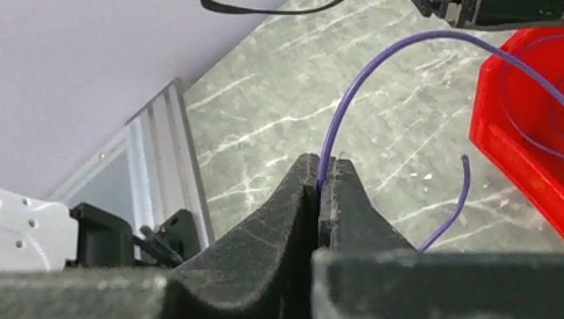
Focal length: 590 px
Relative to the camera, is point [464, 179] nearer than point [291, 75]? yep
which is nearer, point [395, 221] or point [514, 52] point [514, 52]
Give the depth of point [492, 152] relative to the camera. Report lengths in cm. 38.8 cm
Okay, how far behind point [546, 107] does point [310, 52] sit? Report lengths in cm. 20.9 cm
